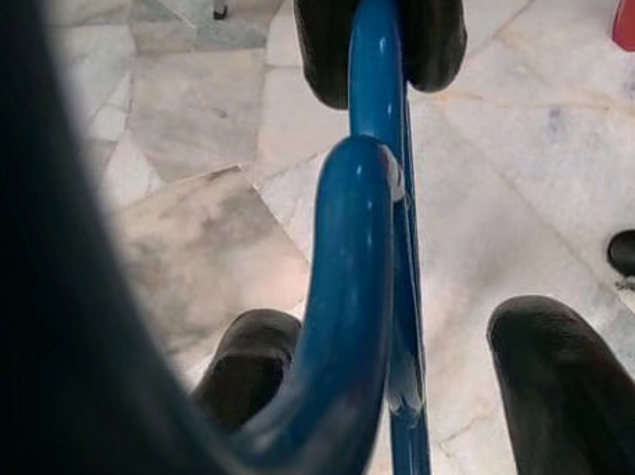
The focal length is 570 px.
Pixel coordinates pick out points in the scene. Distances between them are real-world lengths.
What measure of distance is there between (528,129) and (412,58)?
2.662 feet

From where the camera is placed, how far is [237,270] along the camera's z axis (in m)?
0.98

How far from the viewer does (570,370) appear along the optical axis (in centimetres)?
7.7

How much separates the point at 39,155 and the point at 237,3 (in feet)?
3.75

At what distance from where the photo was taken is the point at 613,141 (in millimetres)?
781

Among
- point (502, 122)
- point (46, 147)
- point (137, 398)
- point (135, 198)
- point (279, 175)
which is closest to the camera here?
point (137, 398)

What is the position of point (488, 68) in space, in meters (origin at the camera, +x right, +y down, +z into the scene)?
(0.269, -0.265, 0.887)

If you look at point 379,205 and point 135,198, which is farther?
point 135,198

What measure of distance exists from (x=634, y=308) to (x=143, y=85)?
0.97 metres

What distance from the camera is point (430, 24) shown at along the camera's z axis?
0.09 metres

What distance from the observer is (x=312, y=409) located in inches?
2.37

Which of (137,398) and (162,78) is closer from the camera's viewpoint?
(137,398)

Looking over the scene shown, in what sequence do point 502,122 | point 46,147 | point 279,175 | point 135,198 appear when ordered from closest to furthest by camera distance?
point 46,147, point 502,122, point 279,175, point 135,198

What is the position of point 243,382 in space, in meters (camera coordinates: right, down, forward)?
(-0.009, 0.017, 0.066)

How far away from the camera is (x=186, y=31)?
3.805 feet

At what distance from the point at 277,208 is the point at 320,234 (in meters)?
0.91

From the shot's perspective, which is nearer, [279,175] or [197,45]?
[279,175]

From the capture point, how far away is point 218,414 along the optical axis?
6.3 cm

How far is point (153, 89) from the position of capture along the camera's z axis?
45.63 inches

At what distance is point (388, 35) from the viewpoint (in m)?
0.08

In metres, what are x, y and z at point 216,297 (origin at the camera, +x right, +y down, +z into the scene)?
(-0.172, 0.103, 0.981)

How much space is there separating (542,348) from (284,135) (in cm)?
95.0

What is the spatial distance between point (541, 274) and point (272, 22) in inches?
26.60
